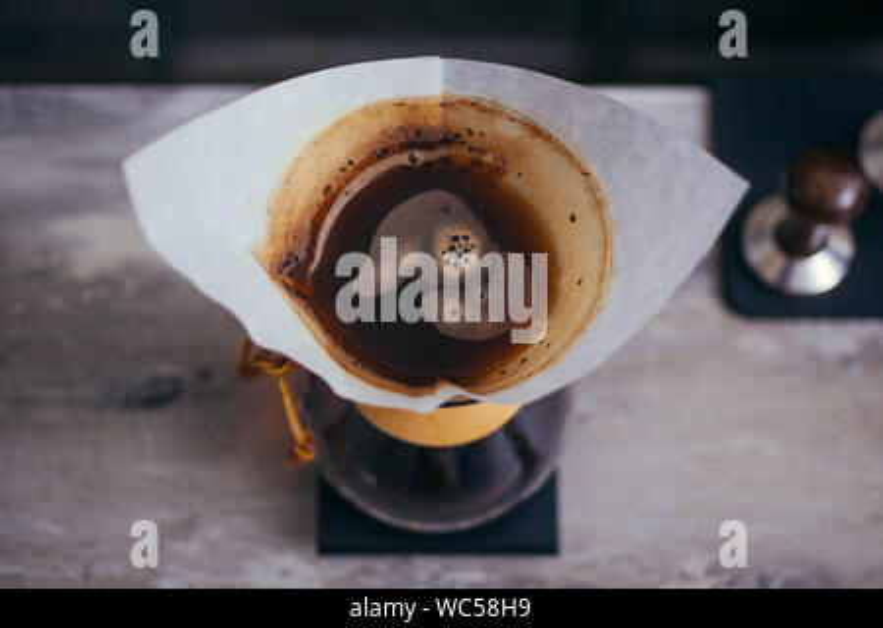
### How about the metal tamper, does it exceed 3 cm across?
yes

### What does the tamper handle measure across? Answer in centimetres. Just the number.
3.5

### gripper aperture needed for the brewed coffee at (360, 234)? Answer in centimetres. Just the number.
9.2

